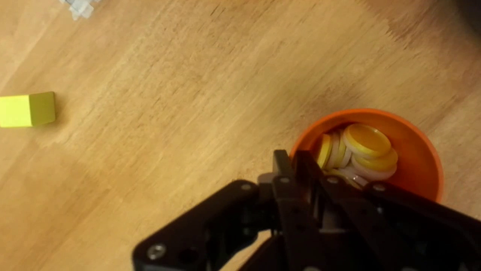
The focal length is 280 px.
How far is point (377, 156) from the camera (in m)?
0.185
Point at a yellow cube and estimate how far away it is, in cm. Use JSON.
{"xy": [27, 110], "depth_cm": 24.6}
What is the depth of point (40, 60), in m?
0.272
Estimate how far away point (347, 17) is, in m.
0.223
